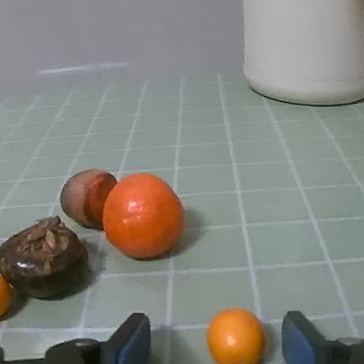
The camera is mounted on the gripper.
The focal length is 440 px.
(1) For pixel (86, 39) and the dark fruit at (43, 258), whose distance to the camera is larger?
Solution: pixel (86, 39)
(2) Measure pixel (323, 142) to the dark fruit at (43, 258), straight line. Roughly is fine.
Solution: 21 centimeters
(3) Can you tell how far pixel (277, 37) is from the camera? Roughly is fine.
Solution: 35 centimeters
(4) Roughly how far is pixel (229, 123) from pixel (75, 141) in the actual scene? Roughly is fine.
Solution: 12 centimeters
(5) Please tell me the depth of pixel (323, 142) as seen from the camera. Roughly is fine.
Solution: 31 centimeters
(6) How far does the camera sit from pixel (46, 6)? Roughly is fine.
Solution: 46 centimeters
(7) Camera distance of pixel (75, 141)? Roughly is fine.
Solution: 34 centimeters
